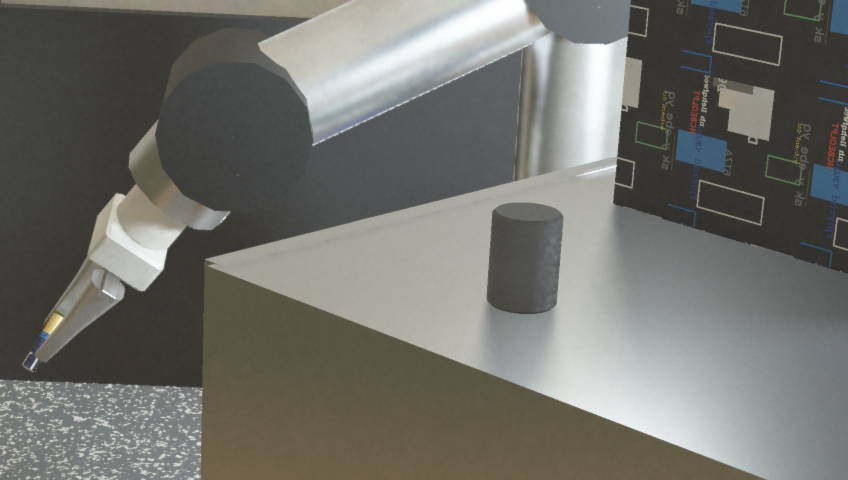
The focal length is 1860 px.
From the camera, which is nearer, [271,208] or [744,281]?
[744,281]

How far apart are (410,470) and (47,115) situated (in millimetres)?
1196

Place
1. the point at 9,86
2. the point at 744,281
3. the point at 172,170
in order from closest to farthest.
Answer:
1. the point at 744,281
2. the point at 172,170
3. the point at 9,86

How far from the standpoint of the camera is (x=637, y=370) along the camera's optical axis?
62.4cm

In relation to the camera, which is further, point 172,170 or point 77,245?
point 77,245

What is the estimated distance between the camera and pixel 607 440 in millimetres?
584

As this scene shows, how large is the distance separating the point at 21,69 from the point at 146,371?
1.065ft

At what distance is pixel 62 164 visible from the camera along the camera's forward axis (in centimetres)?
178.8

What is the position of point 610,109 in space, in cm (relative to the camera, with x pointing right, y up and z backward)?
(12.9, 9.0, -128.6)

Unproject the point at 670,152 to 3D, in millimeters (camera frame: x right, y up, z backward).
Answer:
(104, 37, -787)

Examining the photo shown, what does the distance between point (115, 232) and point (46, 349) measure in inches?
4.32

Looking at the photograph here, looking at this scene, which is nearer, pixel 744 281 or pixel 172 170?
pixel 744 281

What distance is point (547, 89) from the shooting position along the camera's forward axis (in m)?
1.28

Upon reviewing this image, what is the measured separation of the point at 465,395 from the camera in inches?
24.55

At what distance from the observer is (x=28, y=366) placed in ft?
4.36

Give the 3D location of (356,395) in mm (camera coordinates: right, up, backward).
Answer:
(-24, -55, -661)

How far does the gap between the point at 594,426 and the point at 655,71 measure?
0.790ft

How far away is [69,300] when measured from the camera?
1.34 meters

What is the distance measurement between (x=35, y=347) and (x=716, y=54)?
2.341ft

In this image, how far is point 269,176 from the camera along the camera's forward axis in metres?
1.21

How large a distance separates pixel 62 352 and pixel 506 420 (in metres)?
1.29

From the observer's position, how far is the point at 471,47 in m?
1.24

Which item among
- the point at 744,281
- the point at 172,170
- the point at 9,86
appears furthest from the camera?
the point at 9,86
